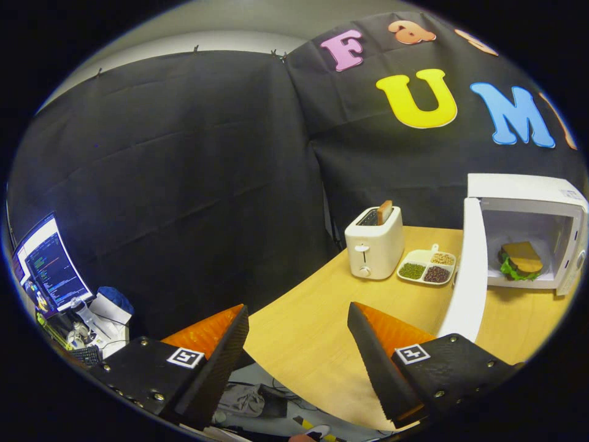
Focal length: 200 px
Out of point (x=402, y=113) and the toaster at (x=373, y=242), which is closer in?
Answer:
The toaster at (x=373, y=242).
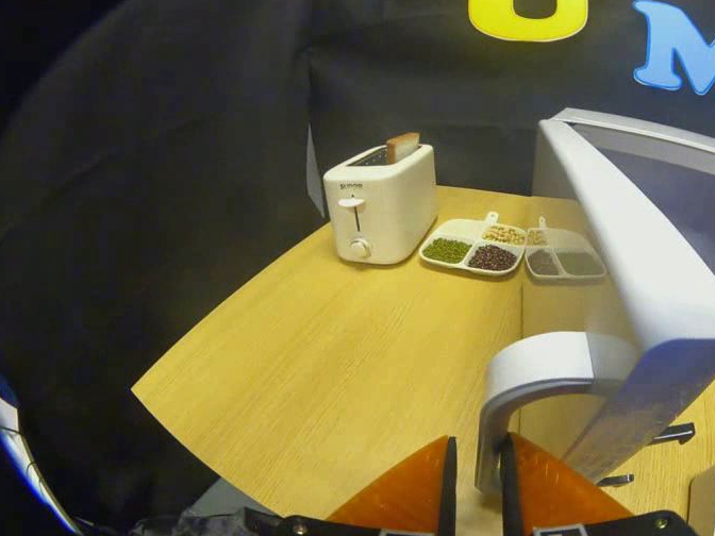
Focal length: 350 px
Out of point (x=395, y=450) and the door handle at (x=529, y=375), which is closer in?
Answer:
The door handle at (x=529, y=375).
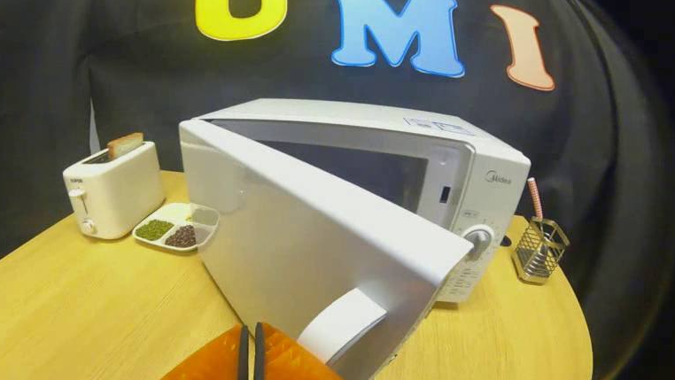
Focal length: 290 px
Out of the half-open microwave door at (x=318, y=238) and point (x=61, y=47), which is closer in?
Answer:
The half-open microwave door at (x=318, y=238).
